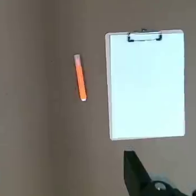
Question: Need depth of the desk at (33,177) from the camera. Give it in mm.
Answer: 637 mm.

Question: Teleop here, how wide is the white clipboard at (149,86) so I can set the jaws (mm)?
Answer: 223 mm.

